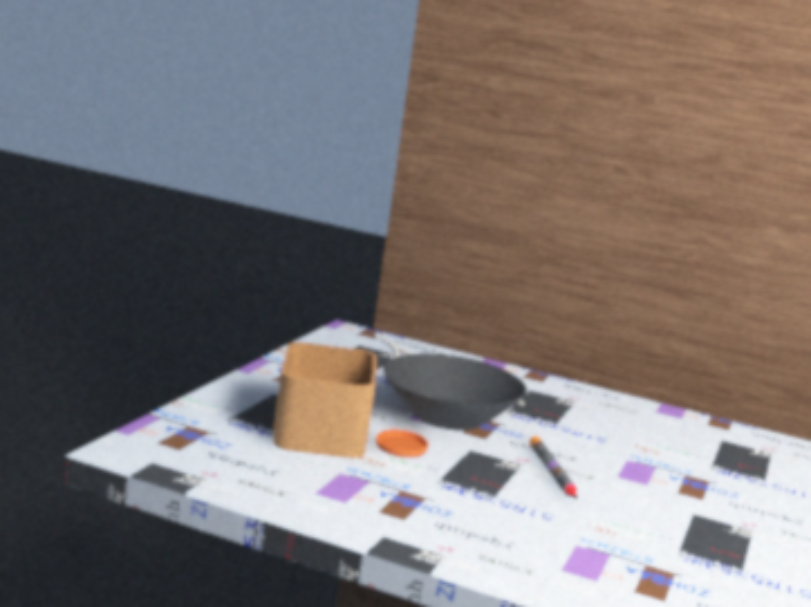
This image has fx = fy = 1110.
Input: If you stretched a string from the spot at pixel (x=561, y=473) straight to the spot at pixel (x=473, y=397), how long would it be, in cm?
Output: 19
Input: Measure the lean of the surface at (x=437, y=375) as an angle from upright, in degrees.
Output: 43
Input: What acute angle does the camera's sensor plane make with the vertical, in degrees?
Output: 15
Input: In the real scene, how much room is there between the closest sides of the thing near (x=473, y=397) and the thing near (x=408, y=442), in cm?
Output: 3
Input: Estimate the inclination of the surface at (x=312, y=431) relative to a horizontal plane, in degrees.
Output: 90
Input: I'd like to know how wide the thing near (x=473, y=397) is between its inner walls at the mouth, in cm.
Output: 14
